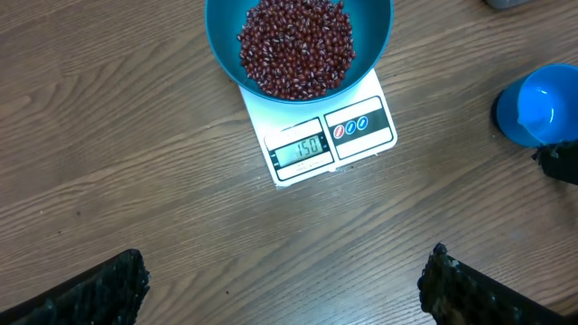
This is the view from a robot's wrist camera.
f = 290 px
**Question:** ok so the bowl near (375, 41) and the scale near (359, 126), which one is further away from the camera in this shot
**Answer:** scale

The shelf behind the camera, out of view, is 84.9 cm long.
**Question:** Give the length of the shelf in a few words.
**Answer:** 84.9 cm long

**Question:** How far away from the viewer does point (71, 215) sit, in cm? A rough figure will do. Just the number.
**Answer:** 36

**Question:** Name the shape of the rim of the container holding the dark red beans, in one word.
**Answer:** Round

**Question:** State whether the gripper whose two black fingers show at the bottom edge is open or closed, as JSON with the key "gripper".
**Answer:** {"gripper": "open"}

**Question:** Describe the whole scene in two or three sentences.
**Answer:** A teal bowl of small, dark red beans rests on a white digital scale on a brown wood-grain surface. A bright blue container is at the right edge, with something black next to it. Two black gripper fingers reach in from the bottom corners.

